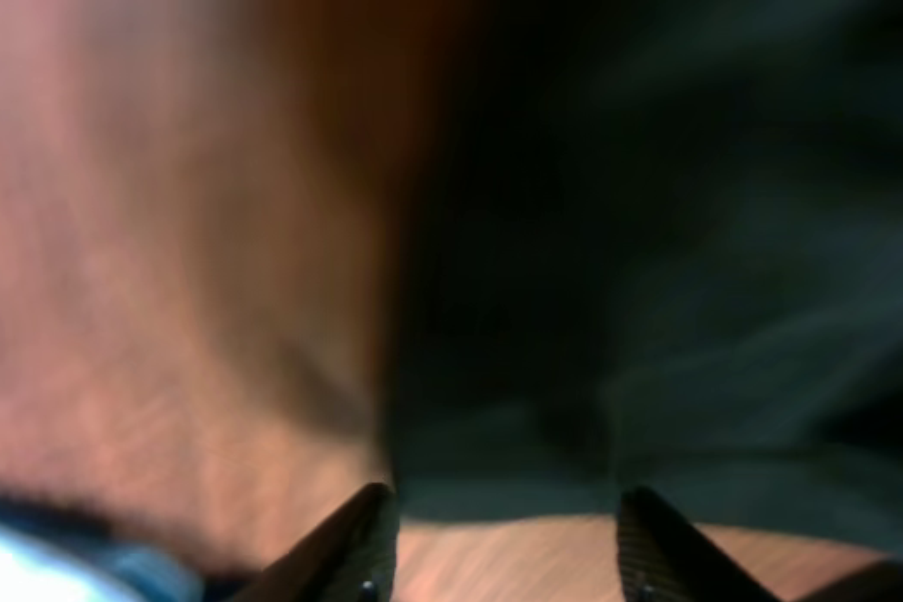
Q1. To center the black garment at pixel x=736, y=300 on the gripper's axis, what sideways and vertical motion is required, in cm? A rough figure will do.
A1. 4 cm to the right, then 4 cm up

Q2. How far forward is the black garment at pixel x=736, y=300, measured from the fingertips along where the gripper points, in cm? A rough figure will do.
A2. about 1 cm

